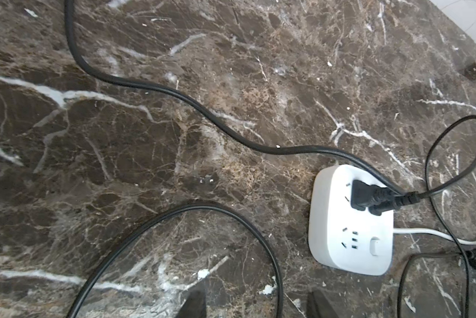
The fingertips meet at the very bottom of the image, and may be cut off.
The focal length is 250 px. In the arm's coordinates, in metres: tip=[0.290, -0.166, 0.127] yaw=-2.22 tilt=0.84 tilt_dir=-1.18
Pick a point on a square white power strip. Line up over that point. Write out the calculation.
Square white power strip: at (349, 235)
Going straight down, the gripper lands at: (179, 264)
Error right in the picture ≈ 0.154 m
Error up in the picture ≈ 0.018 m
Picture right, in the arm's axes = (cos(yaw), sin(yaw)) = (cos(-2.22), sin(-2.22)) = (-0.605, -0.797)
Picture up, in the arm's axes = (-sin(yaw), cos(yaw)) = (0.797, -0.605)
Move = error right × picture right + error up × picture up = 0.154 × (-0.605, -0.797) + 0.018 × (0.797, -0.605) = (-0.079, -0.134) m
New position = tip + move = (0.290, -0.166) + (-0.079, -0.134) = (0.211, -0.300) m
Distance to move = √((-0.079)² + (-0.134)²) = 0.156 m
Lined up before the move (within 0.02 m)? 0.156 ≥ 0.02, so no
